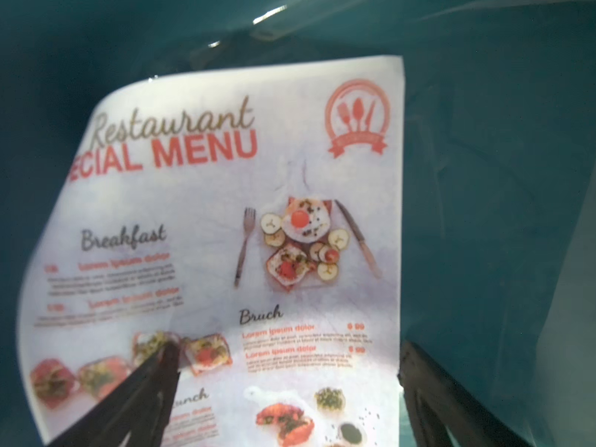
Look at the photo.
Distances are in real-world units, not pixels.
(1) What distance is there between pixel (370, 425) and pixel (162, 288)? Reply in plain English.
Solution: Straight line: 3.8 inches.
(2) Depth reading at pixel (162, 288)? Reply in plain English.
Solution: 3.5 inches or so.
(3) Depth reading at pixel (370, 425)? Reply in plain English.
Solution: The depth is 4.1 inches.
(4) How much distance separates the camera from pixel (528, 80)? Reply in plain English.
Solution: That's 2.9 inches.
